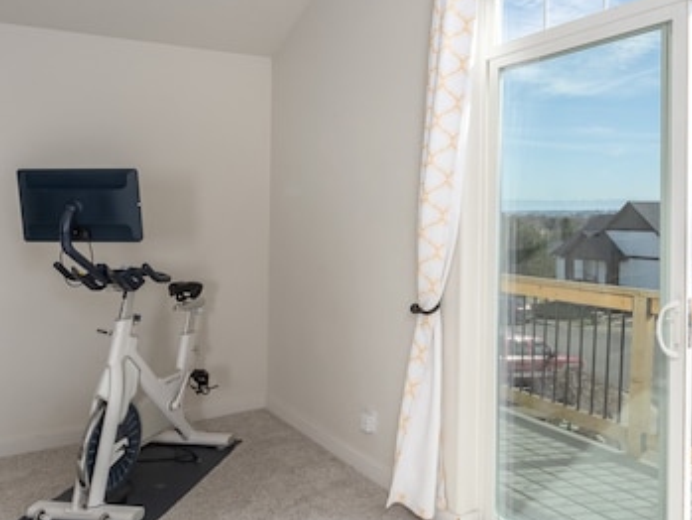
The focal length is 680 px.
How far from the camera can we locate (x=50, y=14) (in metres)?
3.86

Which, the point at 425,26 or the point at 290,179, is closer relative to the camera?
the point at 425,26

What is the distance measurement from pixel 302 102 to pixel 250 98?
1.78 ft

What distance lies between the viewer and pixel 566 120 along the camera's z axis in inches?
95.3

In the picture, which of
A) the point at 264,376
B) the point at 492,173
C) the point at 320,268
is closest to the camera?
the point at 492,173

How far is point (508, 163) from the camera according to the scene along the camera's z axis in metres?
2.72

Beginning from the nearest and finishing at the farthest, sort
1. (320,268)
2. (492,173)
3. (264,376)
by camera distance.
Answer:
(492,173) → (320,268) → (264,376)

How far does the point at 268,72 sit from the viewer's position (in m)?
4.63

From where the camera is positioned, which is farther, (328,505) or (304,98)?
(304,98)

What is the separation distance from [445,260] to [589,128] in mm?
809

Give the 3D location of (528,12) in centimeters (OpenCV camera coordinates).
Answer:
(72, -97, 260)

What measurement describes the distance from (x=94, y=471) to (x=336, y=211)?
66.7 inches

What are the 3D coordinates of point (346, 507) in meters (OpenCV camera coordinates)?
(0.01, 1.11, 3.13)

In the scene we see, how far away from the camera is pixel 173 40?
426 cm

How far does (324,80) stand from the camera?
3913 mm

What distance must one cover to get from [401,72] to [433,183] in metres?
0.70

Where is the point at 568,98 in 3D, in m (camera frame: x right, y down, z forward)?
(0.81, -0.59, 2.41)

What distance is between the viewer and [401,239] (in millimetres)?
3191

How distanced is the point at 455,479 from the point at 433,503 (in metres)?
0.14

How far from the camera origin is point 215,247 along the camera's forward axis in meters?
4.51

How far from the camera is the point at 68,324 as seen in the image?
416cm

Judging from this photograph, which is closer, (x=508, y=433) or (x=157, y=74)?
(x=508, y=433)

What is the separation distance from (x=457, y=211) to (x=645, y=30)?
3.28 feet
